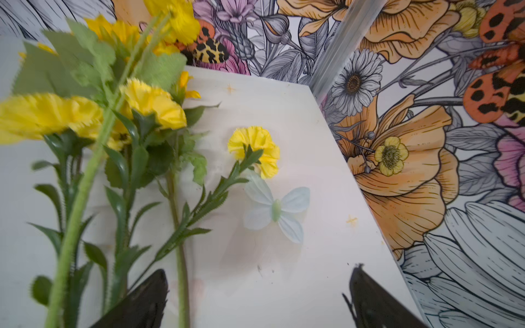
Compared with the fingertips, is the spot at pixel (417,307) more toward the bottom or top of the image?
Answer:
Bottom.
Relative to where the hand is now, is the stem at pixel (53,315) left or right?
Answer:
Left.
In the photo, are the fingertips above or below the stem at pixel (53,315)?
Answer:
Above.
